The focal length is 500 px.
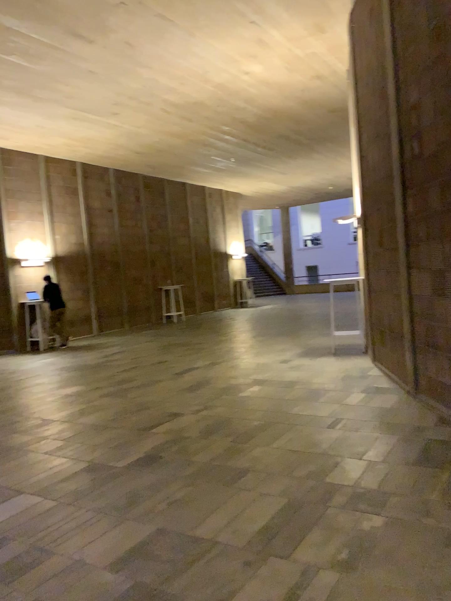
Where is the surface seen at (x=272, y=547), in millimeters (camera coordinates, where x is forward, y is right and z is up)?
(2578, 247, -1304)

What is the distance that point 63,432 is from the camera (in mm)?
4809

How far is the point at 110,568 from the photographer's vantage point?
2.52 meters

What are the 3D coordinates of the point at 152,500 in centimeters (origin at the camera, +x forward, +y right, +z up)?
(324, -47, -134)

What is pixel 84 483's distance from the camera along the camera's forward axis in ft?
11.8

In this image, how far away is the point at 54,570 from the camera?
2533 millimetres

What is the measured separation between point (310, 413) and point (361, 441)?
2.92ft

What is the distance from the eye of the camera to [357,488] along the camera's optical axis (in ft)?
10.3

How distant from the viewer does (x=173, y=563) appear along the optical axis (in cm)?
251

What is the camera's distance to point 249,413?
4.98m

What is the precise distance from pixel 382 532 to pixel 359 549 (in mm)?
203

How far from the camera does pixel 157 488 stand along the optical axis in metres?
3.42

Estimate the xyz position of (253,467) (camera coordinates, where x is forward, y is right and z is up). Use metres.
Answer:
(3.63, 0.21, -1.26)

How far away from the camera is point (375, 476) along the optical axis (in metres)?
3.30
